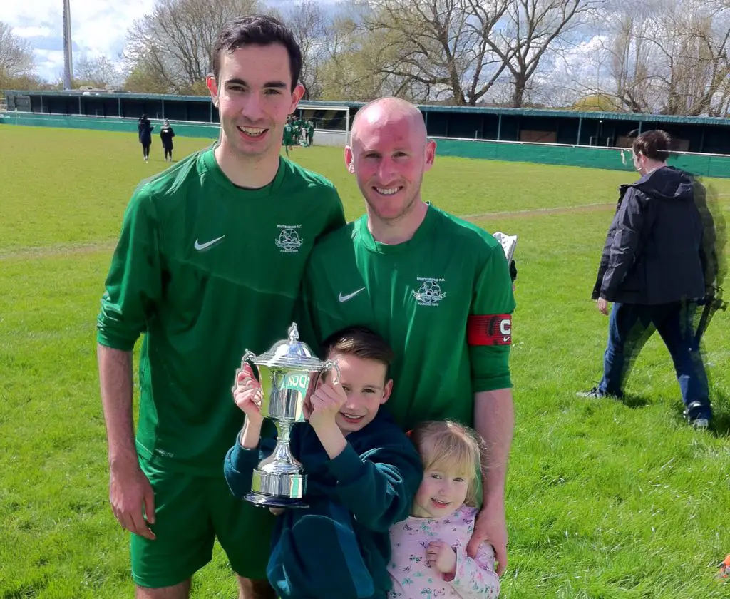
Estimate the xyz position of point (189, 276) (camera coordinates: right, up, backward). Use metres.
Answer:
(-0.59, 0.08, -2.31)

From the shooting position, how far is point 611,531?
3.88 meters

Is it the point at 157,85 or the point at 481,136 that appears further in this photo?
the point at 157,85

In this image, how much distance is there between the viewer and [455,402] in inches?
89.1

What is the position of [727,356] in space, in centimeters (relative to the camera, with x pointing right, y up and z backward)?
(376, -59, -716)

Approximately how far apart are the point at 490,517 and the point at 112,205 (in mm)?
14679

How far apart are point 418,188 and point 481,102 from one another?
211 ft

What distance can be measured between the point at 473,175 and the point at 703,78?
103ft

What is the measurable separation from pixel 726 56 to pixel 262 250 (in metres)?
54.7

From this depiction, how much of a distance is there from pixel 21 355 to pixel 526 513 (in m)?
4.73

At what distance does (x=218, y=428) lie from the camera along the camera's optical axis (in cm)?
237

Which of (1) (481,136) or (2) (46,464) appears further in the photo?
(1) (481,136)

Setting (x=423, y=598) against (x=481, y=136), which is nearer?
(x=423, y=598)

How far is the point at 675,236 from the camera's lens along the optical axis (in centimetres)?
550

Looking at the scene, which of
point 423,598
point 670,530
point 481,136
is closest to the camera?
point 423,598

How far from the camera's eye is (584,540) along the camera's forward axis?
381 centimetres

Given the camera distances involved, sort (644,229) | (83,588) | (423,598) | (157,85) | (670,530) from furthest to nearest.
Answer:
(157,85) → (644,229) → (670,530) → (83,588) → (423,598)

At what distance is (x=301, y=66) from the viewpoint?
2.38 meters

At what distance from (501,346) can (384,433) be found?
0.49m

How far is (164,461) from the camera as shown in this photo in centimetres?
243

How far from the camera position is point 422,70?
59938 mm

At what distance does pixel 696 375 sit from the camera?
551cm

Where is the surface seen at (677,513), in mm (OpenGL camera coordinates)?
(1853, -1266, -4098)
